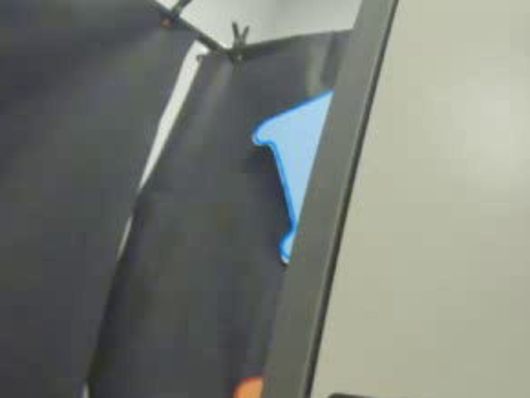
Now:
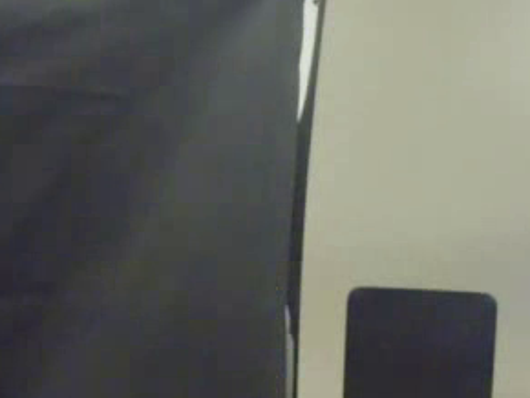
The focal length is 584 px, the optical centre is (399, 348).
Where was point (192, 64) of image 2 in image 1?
[49, 92]
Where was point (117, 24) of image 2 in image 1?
out of view
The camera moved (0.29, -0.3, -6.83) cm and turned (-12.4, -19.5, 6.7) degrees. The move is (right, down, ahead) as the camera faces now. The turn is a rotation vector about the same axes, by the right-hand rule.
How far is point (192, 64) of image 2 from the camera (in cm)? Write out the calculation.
Same point in image 1: (49, 92)
Lens distortion: too large to triangulate
Depth ≈ 58.7 cm
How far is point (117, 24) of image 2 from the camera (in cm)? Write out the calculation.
Same point in image 1: out of view, so can't triangulate
Depth ≈ 50.6 cm
